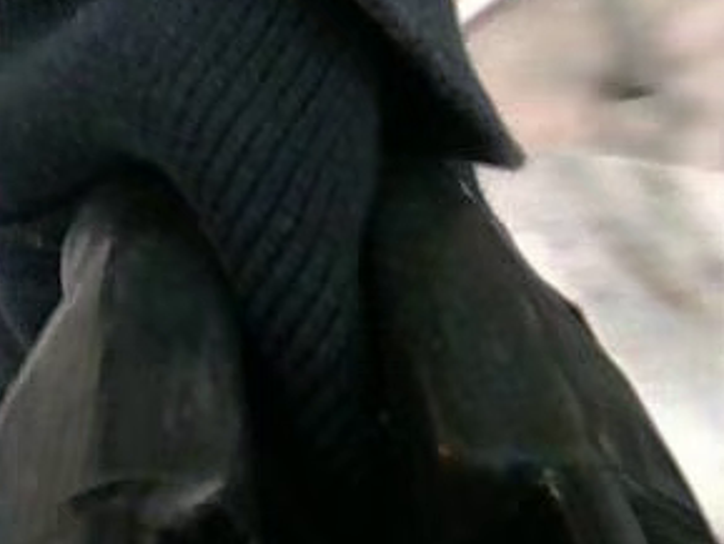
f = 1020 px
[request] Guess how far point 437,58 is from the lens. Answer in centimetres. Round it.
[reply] 7
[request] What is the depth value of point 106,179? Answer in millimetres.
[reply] 75
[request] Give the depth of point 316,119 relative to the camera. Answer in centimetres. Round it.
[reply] 6
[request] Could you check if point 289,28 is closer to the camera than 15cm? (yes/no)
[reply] Yes
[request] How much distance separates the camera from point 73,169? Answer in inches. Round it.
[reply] 3
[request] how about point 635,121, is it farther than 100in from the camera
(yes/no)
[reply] No
